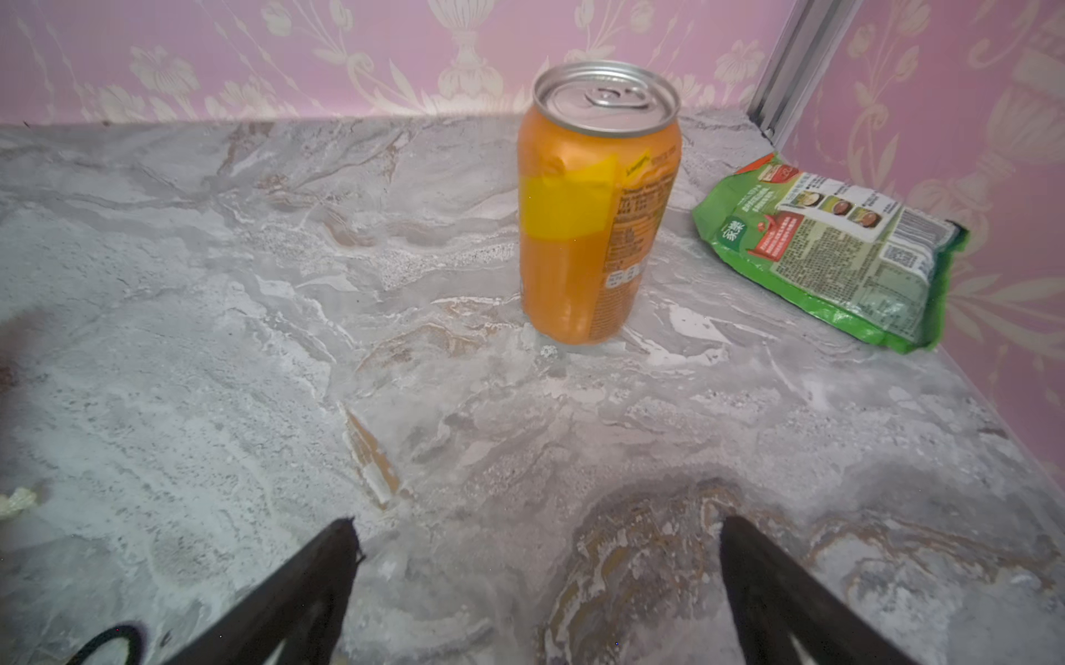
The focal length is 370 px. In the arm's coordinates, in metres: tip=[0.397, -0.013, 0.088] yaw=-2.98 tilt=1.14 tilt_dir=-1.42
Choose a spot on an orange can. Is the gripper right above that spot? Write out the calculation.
Orange can: at (597, 201)
Where the gripper would land: (530, 579)
Error right in the picture ≈ 0.022 m
Error up in the picture ≈ 0.096 m
Picture right, in the arm's axes = (cos(yaw), sin(yaw)) = (cos(-2.98), sin(-2.98)) = (-0.987, -0.161)
Picture up, in the arm's axes = (-sin(yaw), cos(yaw)) = (0.161, -0.987)
Move = error right · picture right + error up · picture up = 0.022 · (-0.987, -0.161) + 0.096 · (0.161, -0.987) = (-0.006, -0.098) m
New position = tip + move = (0.397, -0.013) + (-0.006, -0.098) = (0.391, -0.111) m
Length of the move = √((-0.006)² + (-0.098)²) = 0.098 m
Lined up (within 0.02 m)? 0.098 ≥ 0.02, so no
